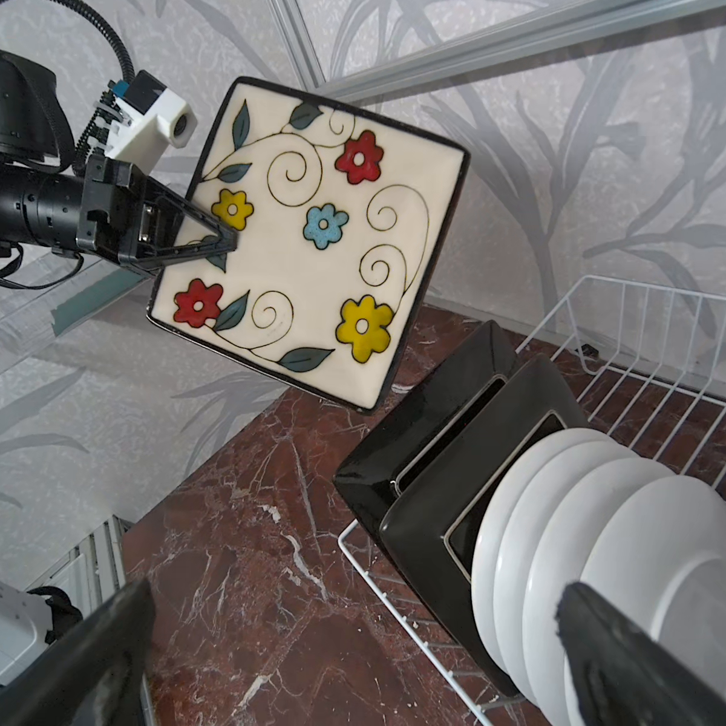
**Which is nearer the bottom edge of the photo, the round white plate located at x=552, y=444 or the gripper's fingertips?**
The gripper's fingertips are closer to the bottom edge than the round white plate located at x=552, y=444.

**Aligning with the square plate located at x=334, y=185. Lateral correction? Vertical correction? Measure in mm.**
Needs 8 millimeters left and 61 millimeters up to point at the square plate located at x=334, y=185.

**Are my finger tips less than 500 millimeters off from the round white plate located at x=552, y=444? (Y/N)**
Y

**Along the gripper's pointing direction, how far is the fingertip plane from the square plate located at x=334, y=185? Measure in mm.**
297 millimeters along the approach axis.

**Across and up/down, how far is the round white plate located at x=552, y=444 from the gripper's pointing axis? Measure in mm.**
To center the round white plate located at x=552, y=444 on the tool axis, the gripper moves 162 millimeters right and 108 millimeters down.

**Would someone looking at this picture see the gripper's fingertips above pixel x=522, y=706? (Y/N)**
Y.

